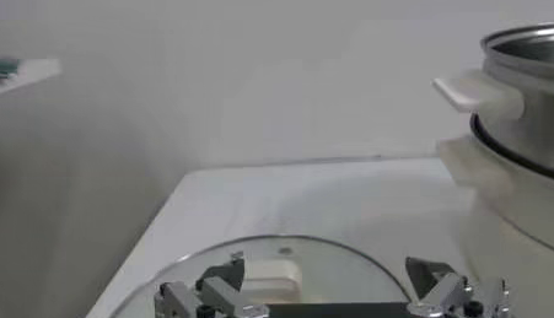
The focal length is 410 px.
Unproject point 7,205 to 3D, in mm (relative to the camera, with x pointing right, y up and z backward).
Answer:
(-521, -91, -813)

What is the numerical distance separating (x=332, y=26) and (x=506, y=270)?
418 millimetres

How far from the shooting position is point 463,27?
1.894 feet

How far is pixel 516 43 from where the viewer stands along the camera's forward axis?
38.5 cm

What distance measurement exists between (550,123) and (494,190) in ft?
0.23

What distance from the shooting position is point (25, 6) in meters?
0.65

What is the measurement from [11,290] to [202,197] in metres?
0.60

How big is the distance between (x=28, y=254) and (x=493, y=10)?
96.4cm

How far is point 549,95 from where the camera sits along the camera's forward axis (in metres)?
0.25

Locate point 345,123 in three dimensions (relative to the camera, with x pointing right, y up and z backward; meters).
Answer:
(0.114, 0.058, -0.662)

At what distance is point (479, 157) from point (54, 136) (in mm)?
696

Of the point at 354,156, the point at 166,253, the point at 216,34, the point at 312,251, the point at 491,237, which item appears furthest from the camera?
the point at 354,156

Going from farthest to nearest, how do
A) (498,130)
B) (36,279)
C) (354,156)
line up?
(36,279)
(354,156)
(498,130)

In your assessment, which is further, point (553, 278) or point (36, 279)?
point (36, 279)

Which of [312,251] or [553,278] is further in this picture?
[312,251]

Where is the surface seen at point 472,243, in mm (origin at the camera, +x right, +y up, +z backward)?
(191, -83, -380)

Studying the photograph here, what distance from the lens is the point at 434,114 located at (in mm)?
638

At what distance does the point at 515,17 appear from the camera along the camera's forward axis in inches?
22.13

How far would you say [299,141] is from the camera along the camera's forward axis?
2.248 feet

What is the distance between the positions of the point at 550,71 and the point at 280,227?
34.8cm

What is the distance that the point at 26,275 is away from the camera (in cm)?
88.7

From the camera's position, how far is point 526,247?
292mm
